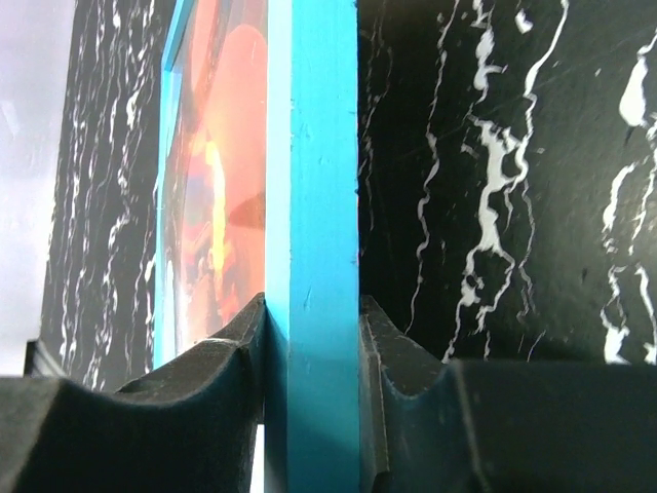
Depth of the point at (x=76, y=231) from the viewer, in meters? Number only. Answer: 0.619
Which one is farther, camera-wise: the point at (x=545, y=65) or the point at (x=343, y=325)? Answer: point at (x=545, y=65)
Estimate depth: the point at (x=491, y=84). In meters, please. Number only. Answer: 0.217
